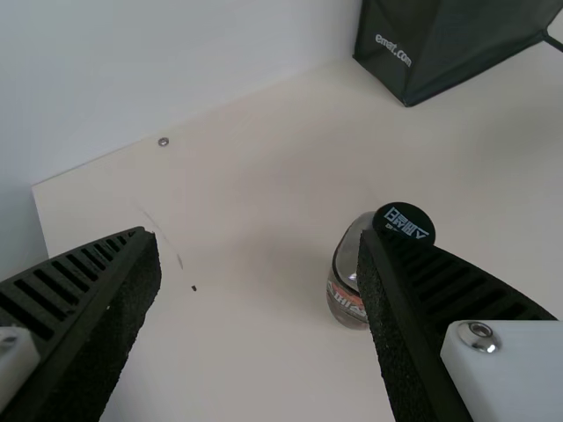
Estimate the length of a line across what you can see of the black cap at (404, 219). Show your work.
Physical size ≈ 3.5 cm
Edge pixels: (376, 212), (434, 228)
Size in pixels = √((434 − 376)² + (228 − 212)²) = 60 px
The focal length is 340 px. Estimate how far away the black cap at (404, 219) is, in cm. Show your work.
Depth = focal length × physical size ÷ size in pixels = 340 × 3.5 ÷ 60 = 19.8 cm
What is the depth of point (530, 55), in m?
0.524
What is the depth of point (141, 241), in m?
0.108
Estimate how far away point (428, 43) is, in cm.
40.8
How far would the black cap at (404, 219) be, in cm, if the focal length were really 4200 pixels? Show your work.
Depth = focal length × physical size ÷ size in pixels = 4200 × 3.5 ÷ 60 = 245.0 cm
